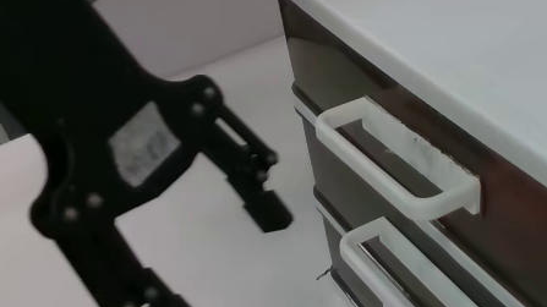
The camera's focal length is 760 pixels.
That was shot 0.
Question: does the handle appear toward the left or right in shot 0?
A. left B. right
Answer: B

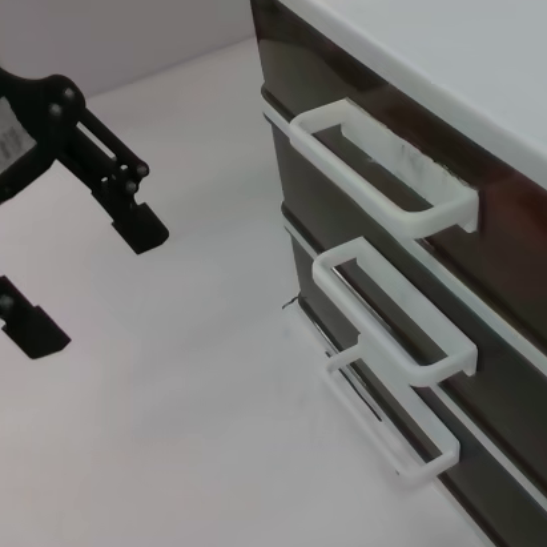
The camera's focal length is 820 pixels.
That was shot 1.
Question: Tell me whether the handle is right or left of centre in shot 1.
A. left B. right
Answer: B

